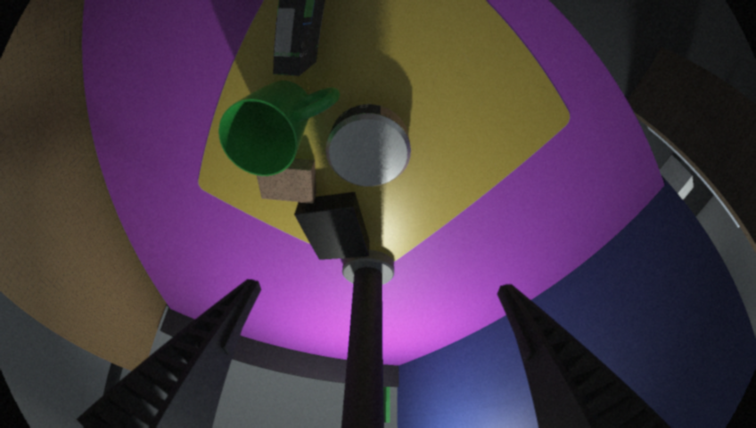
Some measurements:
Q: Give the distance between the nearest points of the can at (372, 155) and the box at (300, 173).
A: 27 mm
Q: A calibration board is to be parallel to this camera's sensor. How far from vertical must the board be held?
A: 46 degrees
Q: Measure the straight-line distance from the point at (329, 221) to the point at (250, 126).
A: 150 mm
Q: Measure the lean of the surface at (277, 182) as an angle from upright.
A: 90 degrees
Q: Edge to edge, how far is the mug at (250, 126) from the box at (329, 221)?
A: 94 mm
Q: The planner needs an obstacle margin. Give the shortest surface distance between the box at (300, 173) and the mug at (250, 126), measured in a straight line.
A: 33 mm
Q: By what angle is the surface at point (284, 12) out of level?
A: 0 degrees
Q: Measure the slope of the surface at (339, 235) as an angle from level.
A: 0 degrees
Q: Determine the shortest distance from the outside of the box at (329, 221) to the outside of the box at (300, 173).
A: 6 mm
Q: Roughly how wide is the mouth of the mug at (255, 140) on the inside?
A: 70 mm
